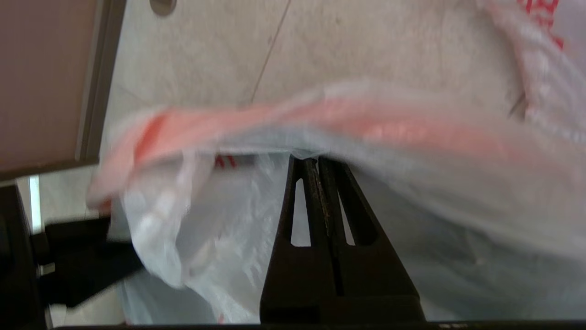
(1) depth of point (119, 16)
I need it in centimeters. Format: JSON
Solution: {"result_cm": 52.6}
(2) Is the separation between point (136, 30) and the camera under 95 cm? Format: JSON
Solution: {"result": true}
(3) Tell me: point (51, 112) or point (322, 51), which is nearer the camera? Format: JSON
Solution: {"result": "point (322, 51)"}
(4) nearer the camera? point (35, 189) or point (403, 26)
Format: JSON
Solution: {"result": "point (403, 26)"}
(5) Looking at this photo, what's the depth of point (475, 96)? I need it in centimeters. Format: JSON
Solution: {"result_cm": 32.9}
